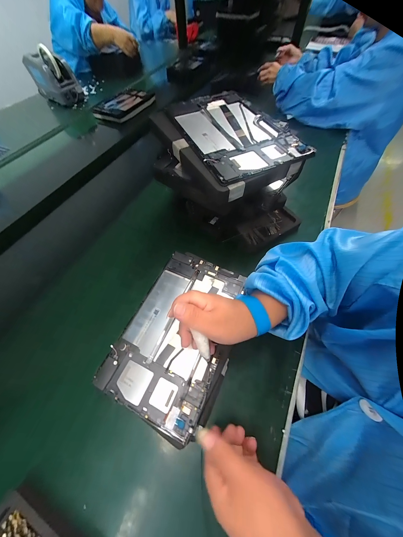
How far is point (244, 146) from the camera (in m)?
0.291
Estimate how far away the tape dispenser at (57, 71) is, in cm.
81.4
